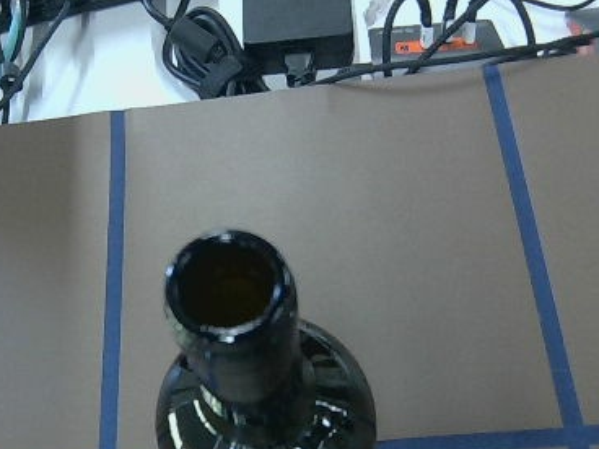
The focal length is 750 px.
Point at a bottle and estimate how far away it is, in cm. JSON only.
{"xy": [264, 404], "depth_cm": 19.6}
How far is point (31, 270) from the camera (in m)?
0.461
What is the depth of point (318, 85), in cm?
48.9
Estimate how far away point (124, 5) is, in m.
0.642
